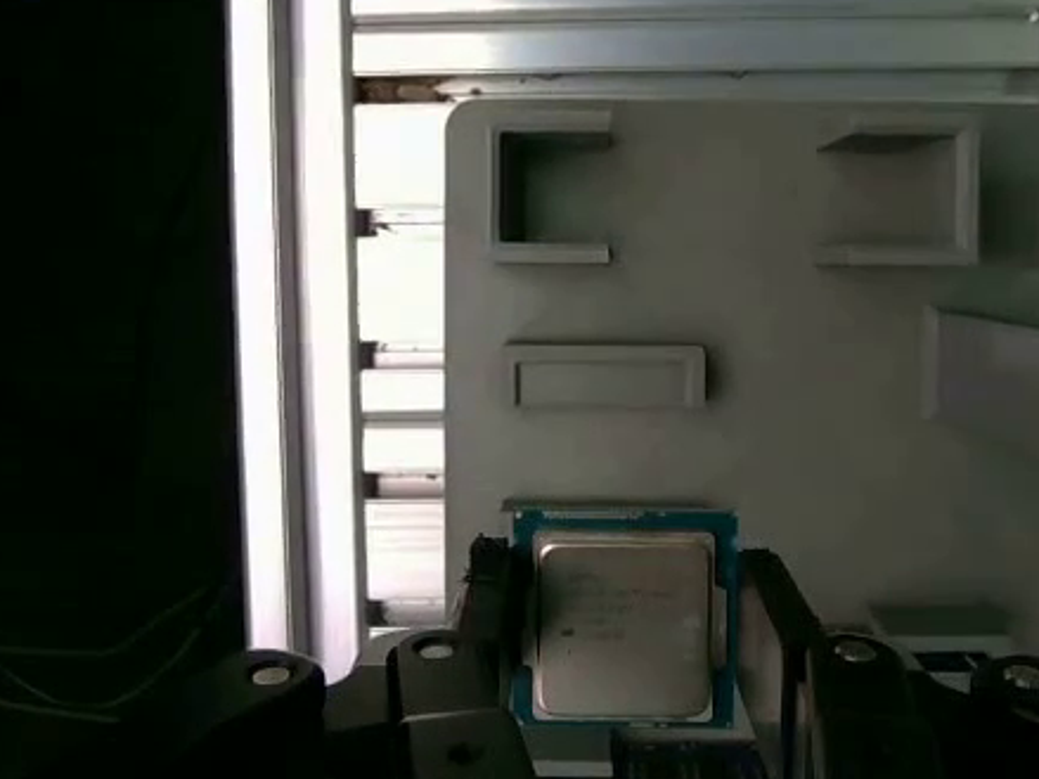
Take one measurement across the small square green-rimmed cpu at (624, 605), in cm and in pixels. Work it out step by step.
Real size ≈ 3.5 cm
Endpoints: (624, 507), (624, 723)
Size in pixels = 723 − 507 = 216 px
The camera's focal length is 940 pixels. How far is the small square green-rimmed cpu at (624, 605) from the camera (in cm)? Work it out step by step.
Distance = focal length × real size ÷ size in pixels = 940 × 3.5 ÷ 216 = 15.2 cm
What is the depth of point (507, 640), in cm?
14.2
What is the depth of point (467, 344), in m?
0.276
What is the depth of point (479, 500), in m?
0.278
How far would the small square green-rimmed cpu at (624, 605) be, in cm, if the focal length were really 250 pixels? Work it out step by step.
Distance = focal length × real size ÷ size in pixels = 250 × 3.5 ÷ 216 = 4.1 cm
